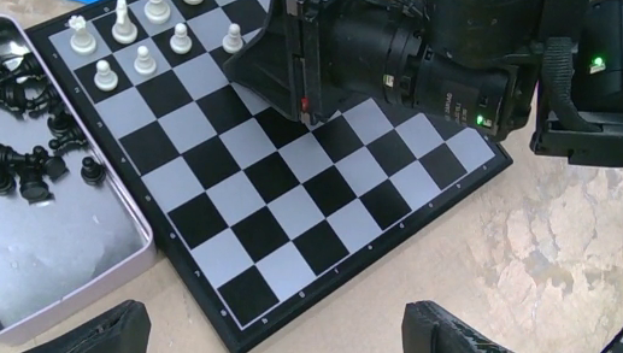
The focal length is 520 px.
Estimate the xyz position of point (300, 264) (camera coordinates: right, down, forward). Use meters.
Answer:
(-0.008, 0.063, 0.364)

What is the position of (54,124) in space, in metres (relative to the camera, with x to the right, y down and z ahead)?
(-0.182, -0.036, 0.369)

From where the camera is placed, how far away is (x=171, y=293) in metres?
0.352

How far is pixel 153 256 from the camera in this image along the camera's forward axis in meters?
0.341

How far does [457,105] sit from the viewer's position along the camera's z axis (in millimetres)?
287

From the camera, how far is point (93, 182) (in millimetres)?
364

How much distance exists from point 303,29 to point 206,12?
0.154m

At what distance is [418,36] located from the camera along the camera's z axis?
0.285 m

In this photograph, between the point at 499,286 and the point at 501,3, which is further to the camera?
the point at 499,286

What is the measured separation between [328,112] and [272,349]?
0.167 metres

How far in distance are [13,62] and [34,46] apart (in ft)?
0.149

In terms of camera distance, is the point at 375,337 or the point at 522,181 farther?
the point at 522,181

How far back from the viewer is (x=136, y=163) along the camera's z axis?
1.199 ft

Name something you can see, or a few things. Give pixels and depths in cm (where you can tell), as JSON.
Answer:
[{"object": "metal tin", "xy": [74, 294]}, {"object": "board", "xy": [271, 190], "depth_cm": 38.0}]

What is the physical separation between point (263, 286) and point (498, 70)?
0.655 ft

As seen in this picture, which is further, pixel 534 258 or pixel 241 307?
pixel 534 258

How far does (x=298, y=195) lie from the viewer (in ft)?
1.258

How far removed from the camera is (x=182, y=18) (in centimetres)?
41.8
